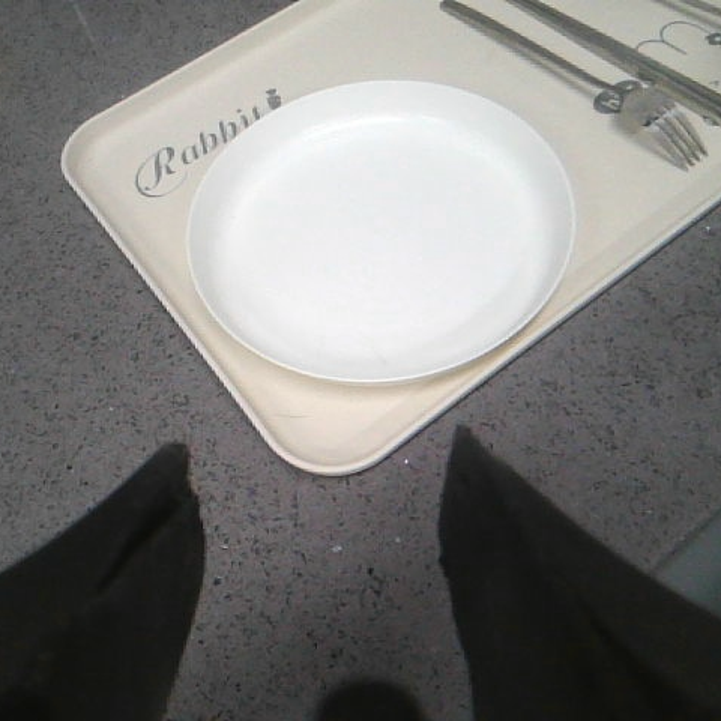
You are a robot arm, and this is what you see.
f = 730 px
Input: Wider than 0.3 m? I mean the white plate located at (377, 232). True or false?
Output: False
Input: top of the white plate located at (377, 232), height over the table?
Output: 0.017 m
